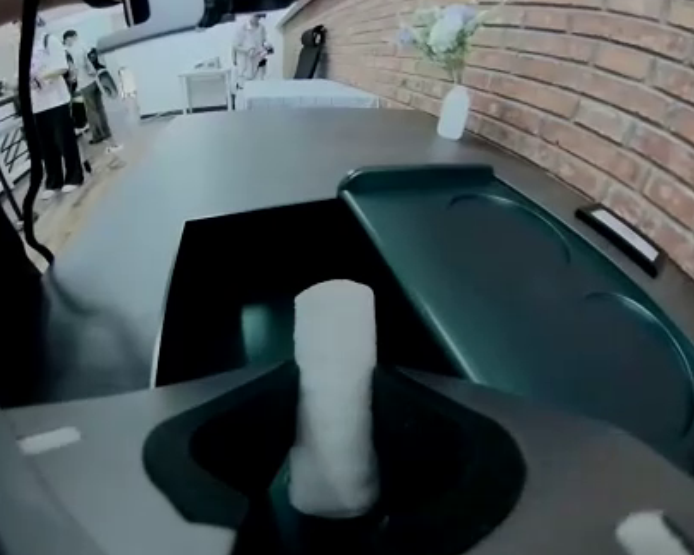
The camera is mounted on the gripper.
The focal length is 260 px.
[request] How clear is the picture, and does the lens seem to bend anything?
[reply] It's a bit soft, and the wide-angle lens makes the scene look bowed.
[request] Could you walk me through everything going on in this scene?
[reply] A whitish, roll-shaped object stands upright near the camera, in front of a dark rectangular opening and a dark green panel with curved ridges on a grey surface. A white vase of pale flowers stands farther back beside a brick wall. People are standing in a bright room in the background.
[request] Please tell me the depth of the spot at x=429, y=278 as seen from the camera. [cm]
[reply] Around 11.4 cm.
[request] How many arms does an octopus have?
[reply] An octopus has eight arms.
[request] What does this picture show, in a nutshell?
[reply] It shows a close-up view over a grey surface with a whitish roll-shaped object in front, a dark green panel behind it, and a room with people beyond.
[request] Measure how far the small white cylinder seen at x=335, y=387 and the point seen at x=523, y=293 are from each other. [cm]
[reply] That's roughly 9.4 cm.
